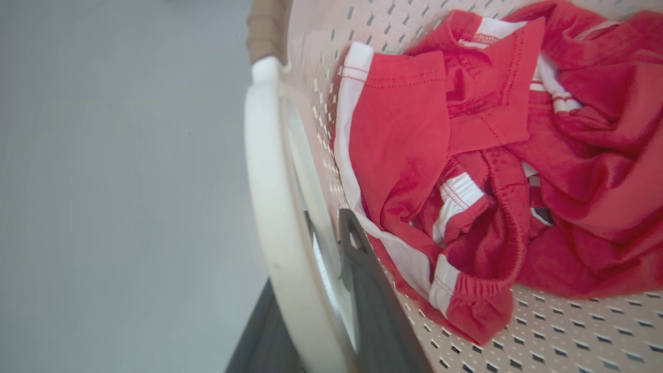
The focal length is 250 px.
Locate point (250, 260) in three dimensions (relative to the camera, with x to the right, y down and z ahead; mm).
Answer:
(-64, 50, 199)

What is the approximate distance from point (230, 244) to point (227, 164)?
0.063 metres

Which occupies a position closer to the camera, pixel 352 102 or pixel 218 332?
pixel 352 102

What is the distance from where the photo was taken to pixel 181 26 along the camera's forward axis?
202 millimetres

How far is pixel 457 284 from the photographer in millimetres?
145

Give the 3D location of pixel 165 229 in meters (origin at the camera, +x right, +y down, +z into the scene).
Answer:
(-0.130, 0.026, 0.195)

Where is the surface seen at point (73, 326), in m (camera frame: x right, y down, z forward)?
(-0.214, 0.108, 0.196)

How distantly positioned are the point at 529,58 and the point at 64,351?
40.8 centimetres

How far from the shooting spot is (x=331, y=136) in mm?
134

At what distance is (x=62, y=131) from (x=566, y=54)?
380 millimetres

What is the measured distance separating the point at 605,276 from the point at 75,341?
15.37 inches

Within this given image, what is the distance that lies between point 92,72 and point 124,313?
0.669ft

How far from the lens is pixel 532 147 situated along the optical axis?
0.504ft

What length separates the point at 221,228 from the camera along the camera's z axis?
0.645 feet

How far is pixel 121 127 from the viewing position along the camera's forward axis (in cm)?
19.6

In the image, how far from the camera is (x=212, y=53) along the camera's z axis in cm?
20.3

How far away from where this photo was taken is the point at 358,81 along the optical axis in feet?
0.417

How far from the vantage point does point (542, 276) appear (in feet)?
0.529

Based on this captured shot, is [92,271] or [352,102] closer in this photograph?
[352,102]

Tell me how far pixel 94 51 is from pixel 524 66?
32.9 centimetres

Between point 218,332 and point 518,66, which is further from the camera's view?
point 218,332
